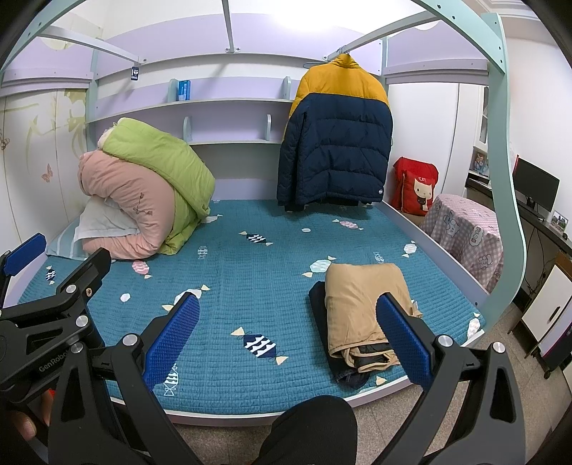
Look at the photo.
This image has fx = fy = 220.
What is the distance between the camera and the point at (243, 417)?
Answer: 14.1 in, roughly.
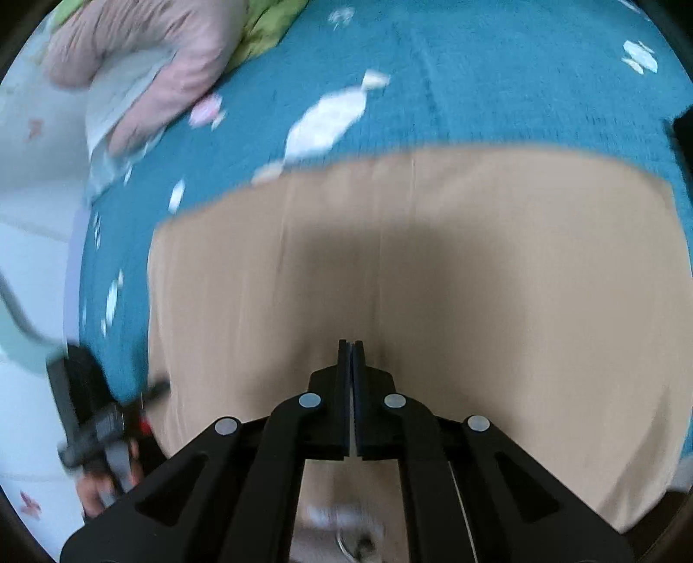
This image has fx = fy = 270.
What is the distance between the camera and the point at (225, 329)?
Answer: 6.8 in, roughly.
